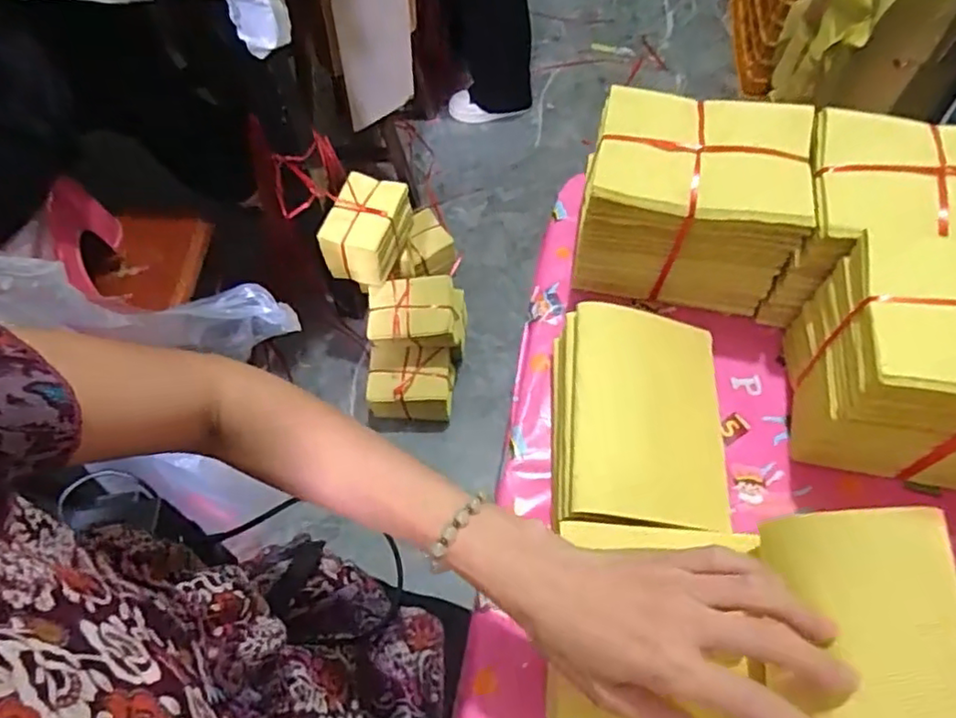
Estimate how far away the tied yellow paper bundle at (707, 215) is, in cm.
52.7
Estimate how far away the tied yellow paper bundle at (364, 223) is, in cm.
122.4
